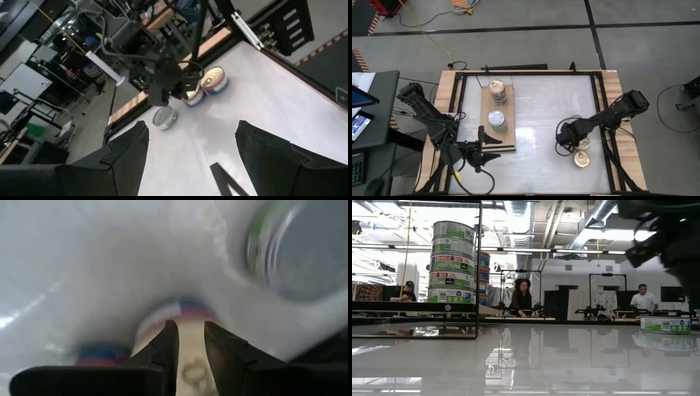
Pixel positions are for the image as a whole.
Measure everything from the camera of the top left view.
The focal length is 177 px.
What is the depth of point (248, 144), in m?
0.09
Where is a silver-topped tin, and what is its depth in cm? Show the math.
Pixel: (163, 117)
Edge pixels: (157, 127), (172, 108)
Size in the image = sqrt((172 - 157)^2 + (127 - 108)^2) = 24 px
Actual size: about 8.1 cm
Distance from the camera = focal length * actual size / size in the image = 177 * 8.1 / 24 = 59.7 cm
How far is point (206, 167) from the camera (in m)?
0.42
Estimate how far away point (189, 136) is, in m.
0.52
